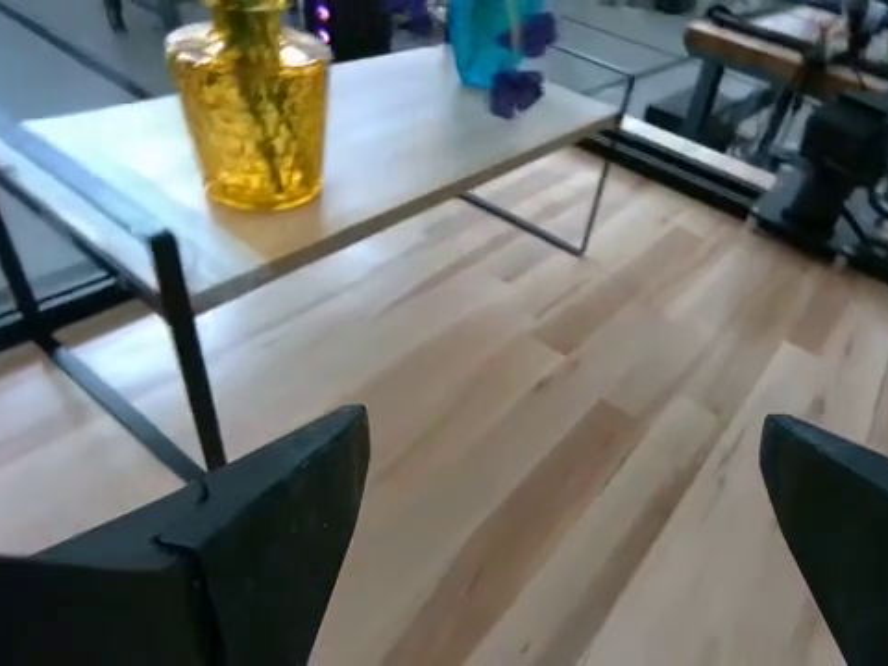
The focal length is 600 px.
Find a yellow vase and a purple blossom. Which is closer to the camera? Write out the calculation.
Yellow vase: pixel (246, 63), depth ≈ 27.1 cm
Purple blossom: pixel (518, 86), depth ≈ 48.0 cm
Compare the depths: 27.1 < 48.0
Closer to the camera: yellow vase
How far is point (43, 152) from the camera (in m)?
0.261
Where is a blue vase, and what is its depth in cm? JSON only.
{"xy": [468, 34], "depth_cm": 46.7}
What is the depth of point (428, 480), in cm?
37.8
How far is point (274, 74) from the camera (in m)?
0.276
